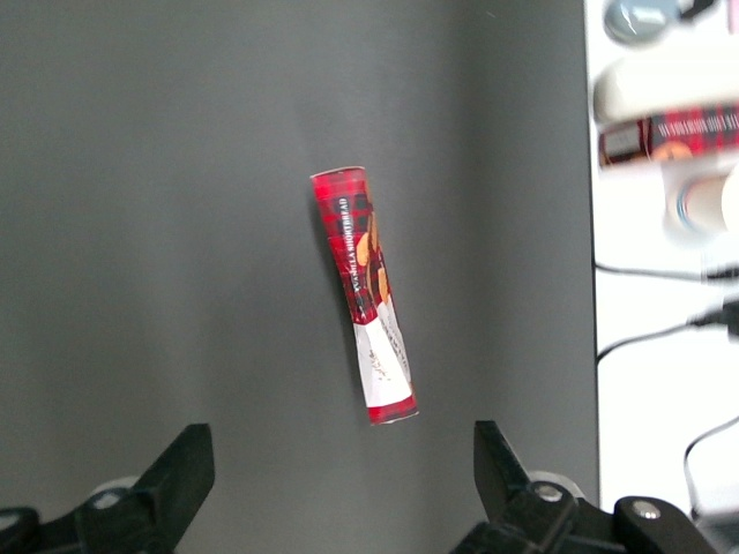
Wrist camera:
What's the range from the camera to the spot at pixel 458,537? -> The depth is 50.3 cm.
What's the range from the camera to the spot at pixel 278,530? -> The depth is 48.9 cm.
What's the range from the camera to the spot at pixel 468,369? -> The depth is 47.9 cm.
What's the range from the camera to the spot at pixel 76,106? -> The depth is 42.4 cm.
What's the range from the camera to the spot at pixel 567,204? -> The depth is 46.3 cm.
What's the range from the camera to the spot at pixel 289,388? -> The depth is 47.0 cm.
